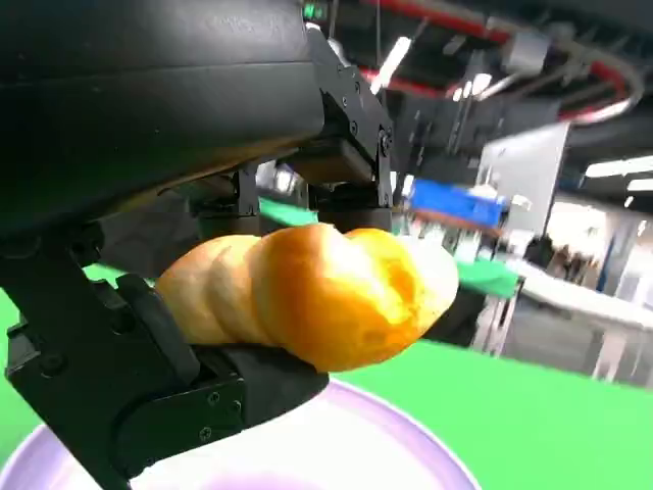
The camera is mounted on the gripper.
Could you tell me how far apart pixel [476, 322] and pixel [621, 58] really are? Roughly is fine.
=> 16 feet
Checking: how far is pixel [433, 106] from my camera right now? Roughly is fine.
=> 8 feet
How far is pixel [548, 27] from me, looking through this camera? Roughly is fine.
=> 14 feet
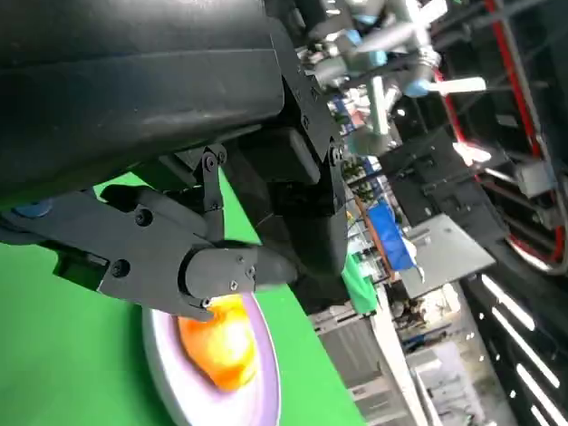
Could you tell me how far apart pixel [366, 382] and pixel [466, 267] really are? Roughly is fine.
=> 2 feet
Checking: how far is pixel [333, 310] from my camera right now? Roughly is fine.
=> 4 feet
How far is pixel [393, 360] from me, looking through this camera? Roughly is fine.
=> 5 feet
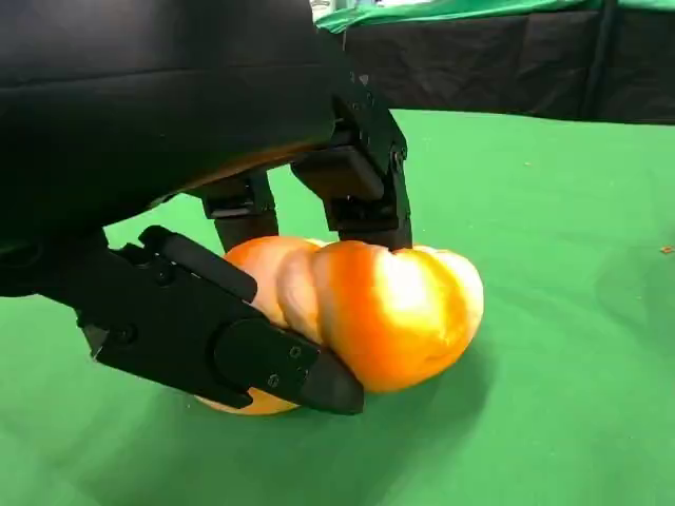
Could you tell me how far apart pixel [622, 144] and pixel [630, 412] really are? Roughly is fine.
=> 1 foot
Checking: how far is pixel [643, 27] from my camera right now? Roughly is fine.
=> 2 feet
How far is pixel [622, 144] from me, looking through this camera? Roughly is fine.
=> 1 foot
